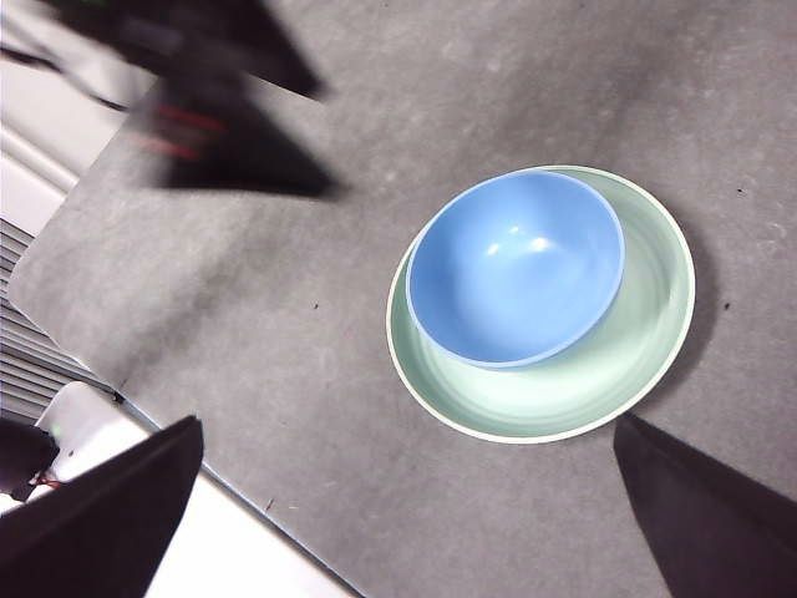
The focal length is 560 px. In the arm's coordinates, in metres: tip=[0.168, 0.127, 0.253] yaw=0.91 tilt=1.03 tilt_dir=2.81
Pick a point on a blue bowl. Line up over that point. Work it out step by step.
Blue bowl: at (516, 267)
Going straight down, the gripper lands at: (612, 570)
Error right in the picture ~ -0.027 m
Error up in the picture ~ 0.197 m
Picture right, in the arm's axes = (cos(yaw), sin(yaw)) = (cos(0.91), sin(0.91)) = (0.614, 0.790)
Picture up, in the arm's axes = (-sin(yaw), cos(yaw)) = (-0.790, 0.614)
Move = error right * picture right + error up * picture up = -0.027 * (0.614, 0.790) + 0.197 * (-0.790, 0.614) = (-0.172, 0.100) m
Goal = tip + move = (0.168, 0.127) + (-0.172, 0.100) = (-0.004, 0.227) m
Distance to move = sqrt((-0.172)**2 + 0.100**2) = 0.199 m
Lined up to begin with (within 0.02 m)? 0.199 >= 0.02, so no
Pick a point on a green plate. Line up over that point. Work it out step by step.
Green plate: at (554, 399)
Going straight down, the gripper lands at: (612, 570)
Error right in the picture ~ -0.014 m
Error up in the picture ~ 0.095 m
Picture right, in the arm's axes = (cos(yaw), sin(yaw)) = (cos(0.91), sin(0.91)) = (0.614, 0.790)
Picture up, in the arm's axes = (-sin(yaw), cos(yaw)) = (-0.790, 0.614)
Move = error right * picture right + error up * picture up = -0.014 * (0.614, 0.790) + 0.095 * (-0.790, 0.614) = (-0.084, 0.047) m
Goal = tip + move = (0.168, 0.127) + (-0.084, 0.047) = (0.084, 0.174) m
Distance to move = sqrt((-0.084)**2 + 0.047**2) = 0.096 m
Lined up to begin with (within 0.02 m)? 0.096 >= 0.02, so no
